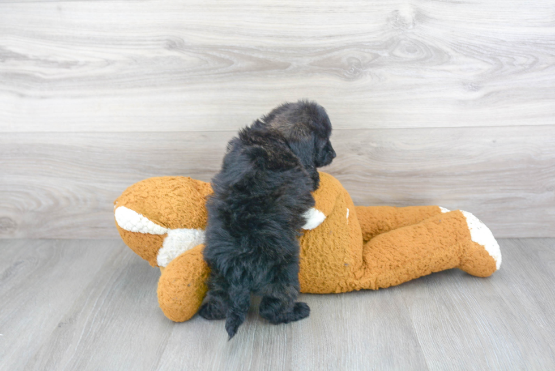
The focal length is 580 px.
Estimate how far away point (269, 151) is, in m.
0.755
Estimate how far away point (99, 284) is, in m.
0.938
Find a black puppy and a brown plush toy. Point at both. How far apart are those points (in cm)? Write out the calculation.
Black puppy: at (263, 214), depth: about 75.4 cm
Brown plush toy: at (323, 241), depth: about 84.7 cm
Difference in the image plane: about 9.5 cm
Depth difference = 84.7 - 75.4 = 9.3 cm
Distance = sqrt(difference in the image plane^2 + depth difference^2) = sqrt(9.5^2 + 9.3^2) = 13.3 cm
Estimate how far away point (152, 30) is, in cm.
95.6
